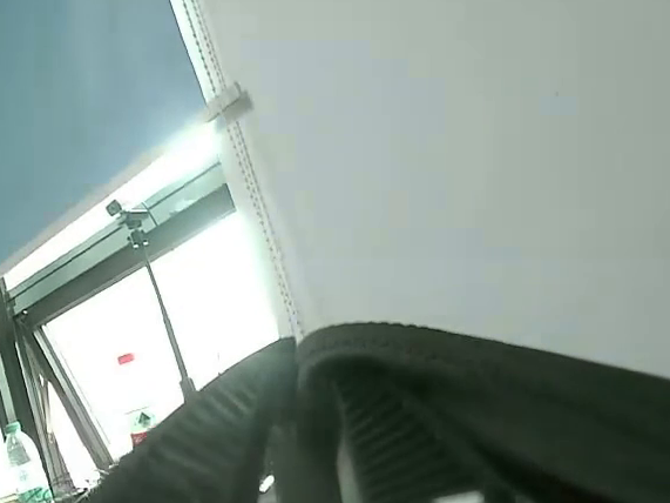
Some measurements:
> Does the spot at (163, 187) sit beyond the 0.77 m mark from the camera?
Yep
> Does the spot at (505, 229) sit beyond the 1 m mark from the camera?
Nope
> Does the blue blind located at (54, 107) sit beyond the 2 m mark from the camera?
Nope
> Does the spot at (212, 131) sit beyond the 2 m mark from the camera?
Nope
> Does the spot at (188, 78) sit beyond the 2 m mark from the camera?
Nope
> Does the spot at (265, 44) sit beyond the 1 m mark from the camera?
Nope
